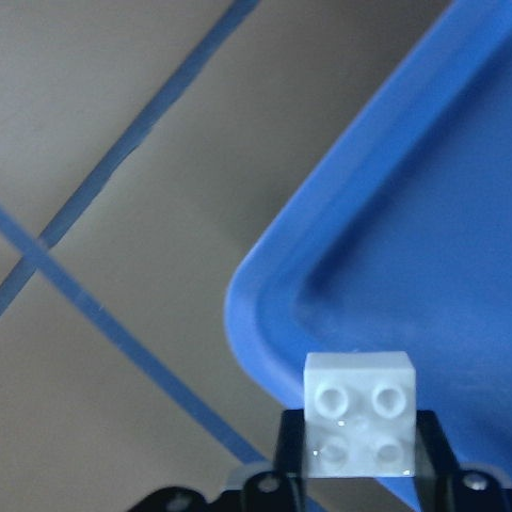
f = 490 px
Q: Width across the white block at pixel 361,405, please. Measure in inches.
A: 1.3 in.
